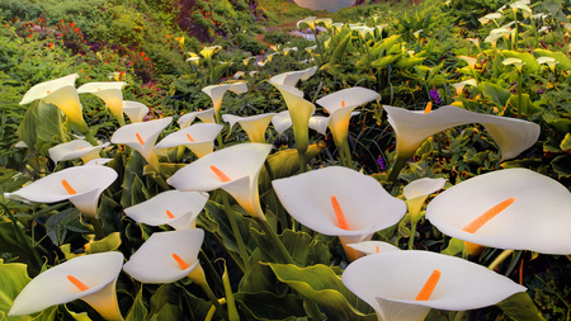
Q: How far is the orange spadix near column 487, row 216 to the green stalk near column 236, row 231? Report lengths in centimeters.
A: ~28.9cm
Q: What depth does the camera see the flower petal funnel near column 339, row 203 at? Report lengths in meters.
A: ~0.366m
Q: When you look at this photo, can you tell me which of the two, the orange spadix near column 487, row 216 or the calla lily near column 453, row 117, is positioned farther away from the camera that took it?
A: the calla lily
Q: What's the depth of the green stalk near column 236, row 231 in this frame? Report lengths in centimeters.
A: ~47.4cm
